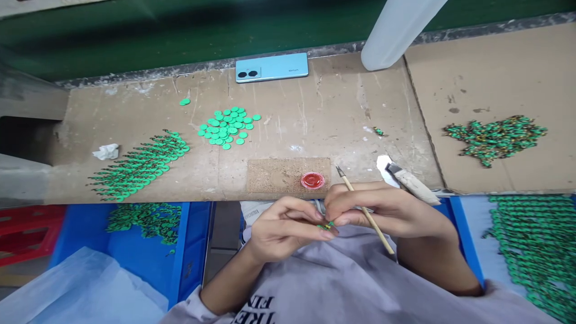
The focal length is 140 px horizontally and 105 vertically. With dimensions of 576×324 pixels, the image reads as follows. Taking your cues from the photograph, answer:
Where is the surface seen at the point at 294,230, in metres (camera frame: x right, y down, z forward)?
(0.006, 0.092, 0.146)

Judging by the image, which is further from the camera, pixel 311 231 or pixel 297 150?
pixel 297 150

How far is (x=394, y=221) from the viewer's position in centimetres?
14.8

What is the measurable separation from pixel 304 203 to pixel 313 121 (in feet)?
0.719

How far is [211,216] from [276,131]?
477 mm

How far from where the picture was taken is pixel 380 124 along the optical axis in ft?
0.945

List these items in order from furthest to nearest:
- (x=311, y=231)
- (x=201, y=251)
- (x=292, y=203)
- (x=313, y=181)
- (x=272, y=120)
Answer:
(x=201, y=251) → (x=272, y=120) → (x=313, y=181) → (x=292, y=203) → (x=311, y=231)

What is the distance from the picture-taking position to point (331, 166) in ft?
0.917

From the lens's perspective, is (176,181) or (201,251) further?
(201,251)

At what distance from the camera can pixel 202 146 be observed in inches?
11.90

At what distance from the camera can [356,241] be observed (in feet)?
1.044

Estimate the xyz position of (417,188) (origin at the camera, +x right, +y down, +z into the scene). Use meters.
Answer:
(0.218, 0.059, 0.256)

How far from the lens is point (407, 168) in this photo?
0.889 ft

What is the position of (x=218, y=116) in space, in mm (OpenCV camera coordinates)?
(-154, -133, 309)

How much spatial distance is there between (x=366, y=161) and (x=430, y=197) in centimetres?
12.1

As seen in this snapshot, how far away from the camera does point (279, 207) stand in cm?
17.5

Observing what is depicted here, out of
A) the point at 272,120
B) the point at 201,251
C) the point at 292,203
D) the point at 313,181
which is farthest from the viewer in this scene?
the point at 201,251

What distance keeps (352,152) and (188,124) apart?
1.186 ft

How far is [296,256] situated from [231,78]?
53.5 cm

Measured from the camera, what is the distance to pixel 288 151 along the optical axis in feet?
0.948

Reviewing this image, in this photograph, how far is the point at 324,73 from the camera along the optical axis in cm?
31.3

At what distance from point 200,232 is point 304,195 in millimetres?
428
